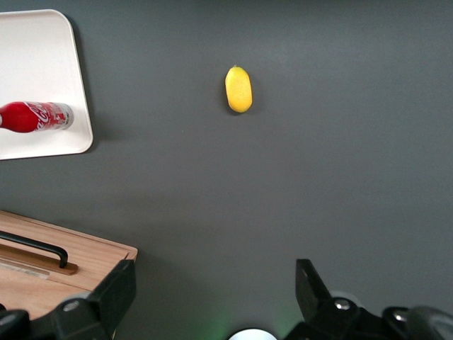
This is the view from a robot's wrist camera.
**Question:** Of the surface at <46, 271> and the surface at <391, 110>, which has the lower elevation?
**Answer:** Of the surface at <46, 271> and the surface at <391, 110>, the surface at <391, 110> is lower.

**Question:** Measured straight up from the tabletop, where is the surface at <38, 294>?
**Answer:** Relative to the tabletop, the height of the surface at <38, 294> is 20.3 cm.

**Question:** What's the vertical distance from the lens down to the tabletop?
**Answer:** The camera is 55.7 cm above the tabletop.

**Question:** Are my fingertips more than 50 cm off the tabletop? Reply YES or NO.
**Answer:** NO

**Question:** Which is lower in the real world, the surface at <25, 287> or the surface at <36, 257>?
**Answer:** The one that's lower is the surface at <36, 257>.

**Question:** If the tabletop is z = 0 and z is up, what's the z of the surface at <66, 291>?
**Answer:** Relative to the tabletop, the height of the surface at <66, 291> is 18.4 cm.

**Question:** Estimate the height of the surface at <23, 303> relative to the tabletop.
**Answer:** The surface at <23, 303> is 22.2 cm above the tabletop.

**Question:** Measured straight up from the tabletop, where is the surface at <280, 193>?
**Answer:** Relative to the tabletop, the height of the surface at <280, 193> is 0.0 cm.

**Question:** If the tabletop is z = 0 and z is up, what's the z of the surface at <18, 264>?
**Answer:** Relative to the tabletop, the height of the surface at <18, 264> is 15.4 cm.

